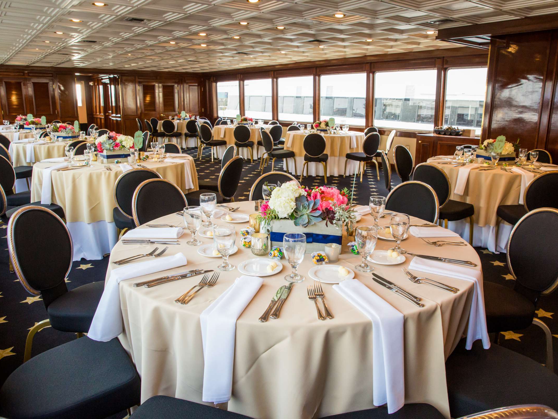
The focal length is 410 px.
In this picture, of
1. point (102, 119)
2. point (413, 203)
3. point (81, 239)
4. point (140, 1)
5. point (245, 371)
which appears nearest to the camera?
point (245, 371)

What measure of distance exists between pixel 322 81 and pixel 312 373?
483 inches

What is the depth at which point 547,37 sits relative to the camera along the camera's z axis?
566 centimetres

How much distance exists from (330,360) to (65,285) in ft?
4.97

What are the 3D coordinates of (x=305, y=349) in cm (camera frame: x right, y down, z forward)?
(9, 47, 137)

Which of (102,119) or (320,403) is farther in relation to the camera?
(102,119)

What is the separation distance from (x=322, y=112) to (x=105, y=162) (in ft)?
31.0

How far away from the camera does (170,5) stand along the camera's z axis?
562cm

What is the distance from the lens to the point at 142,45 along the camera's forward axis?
9163 mm

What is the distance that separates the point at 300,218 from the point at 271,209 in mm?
157

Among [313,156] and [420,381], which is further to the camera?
[313,156]

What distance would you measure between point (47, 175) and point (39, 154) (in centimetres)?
319

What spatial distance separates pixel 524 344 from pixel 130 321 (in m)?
2.58

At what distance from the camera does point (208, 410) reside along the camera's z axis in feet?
4.56

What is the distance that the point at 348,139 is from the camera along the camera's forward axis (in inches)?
358

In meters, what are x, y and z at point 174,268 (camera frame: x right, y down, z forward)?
(-0.47, 0.27, 1.85)

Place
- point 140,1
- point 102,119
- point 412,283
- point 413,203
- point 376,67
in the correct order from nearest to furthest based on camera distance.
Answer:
point 412,283 < point 413,203 < point 140,1 < point 376,67 < point 102,119

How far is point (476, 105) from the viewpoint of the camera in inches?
370

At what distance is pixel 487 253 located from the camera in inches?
177

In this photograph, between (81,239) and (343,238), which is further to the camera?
(81,239)

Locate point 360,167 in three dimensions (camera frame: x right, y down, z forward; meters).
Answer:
(1.84, -0.95, 9.07)

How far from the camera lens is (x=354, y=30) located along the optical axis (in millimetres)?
7098

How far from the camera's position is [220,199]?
4.59 m
